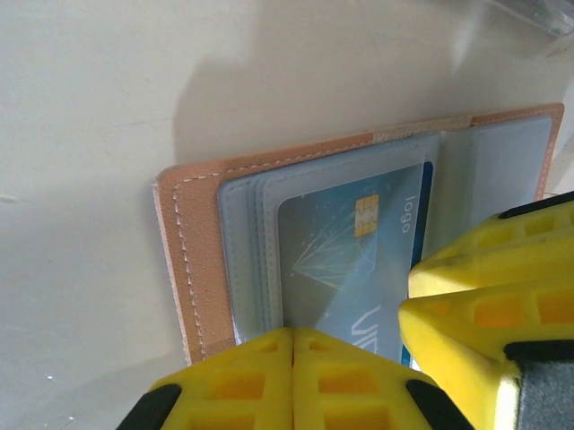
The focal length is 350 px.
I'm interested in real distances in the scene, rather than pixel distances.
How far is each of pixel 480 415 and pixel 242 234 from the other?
2.62 inches

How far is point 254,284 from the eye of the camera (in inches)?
3.51

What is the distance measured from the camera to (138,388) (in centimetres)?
8.7

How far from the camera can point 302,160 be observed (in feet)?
0.29

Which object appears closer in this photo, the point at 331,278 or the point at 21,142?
the point at 21,142

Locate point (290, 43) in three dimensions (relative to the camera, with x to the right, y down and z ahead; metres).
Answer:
(0.001, -0.039, 0.079)

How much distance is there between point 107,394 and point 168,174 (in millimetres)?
55

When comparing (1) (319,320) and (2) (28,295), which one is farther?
(1) (319,320)

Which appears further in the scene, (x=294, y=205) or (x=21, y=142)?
(x=294, y=205)

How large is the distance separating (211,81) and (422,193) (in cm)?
7.0

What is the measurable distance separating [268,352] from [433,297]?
4.7 cm

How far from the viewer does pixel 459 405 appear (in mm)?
83

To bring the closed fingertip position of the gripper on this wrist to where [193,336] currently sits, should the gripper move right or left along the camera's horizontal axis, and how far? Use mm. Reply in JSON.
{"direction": "left", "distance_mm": 25}

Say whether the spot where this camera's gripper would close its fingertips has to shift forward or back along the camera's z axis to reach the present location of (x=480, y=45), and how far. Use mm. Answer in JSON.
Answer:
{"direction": "forward", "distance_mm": 19}

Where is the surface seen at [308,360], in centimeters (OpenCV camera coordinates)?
(0.4, 3.0, 7.2)

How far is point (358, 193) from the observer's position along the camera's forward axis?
9.4 cm

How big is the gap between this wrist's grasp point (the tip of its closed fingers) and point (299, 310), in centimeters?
0.9

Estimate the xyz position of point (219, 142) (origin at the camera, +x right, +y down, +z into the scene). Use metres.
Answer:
(-0.015, -0.016, 0.078)

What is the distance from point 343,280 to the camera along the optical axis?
10.2 cm

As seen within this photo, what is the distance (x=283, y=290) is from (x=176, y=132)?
1.87 inches

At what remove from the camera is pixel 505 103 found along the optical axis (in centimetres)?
13.0

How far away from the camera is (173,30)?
67 millimetres

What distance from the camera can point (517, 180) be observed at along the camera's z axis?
0.437 feet

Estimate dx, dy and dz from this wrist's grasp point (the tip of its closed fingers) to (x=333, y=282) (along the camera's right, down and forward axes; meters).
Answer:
(0.011, -0.016, 0.007)

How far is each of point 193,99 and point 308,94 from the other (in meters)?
0.03
